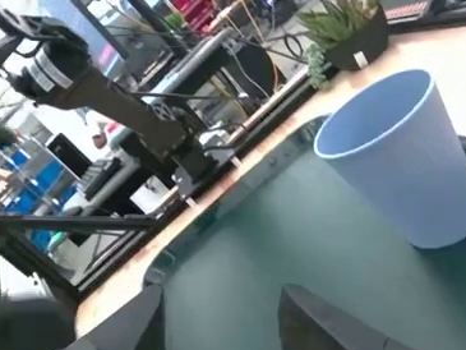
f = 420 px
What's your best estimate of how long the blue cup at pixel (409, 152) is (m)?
It's 0.127 m long.

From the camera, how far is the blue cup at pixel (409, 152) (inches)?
The depth is 9.8 in.

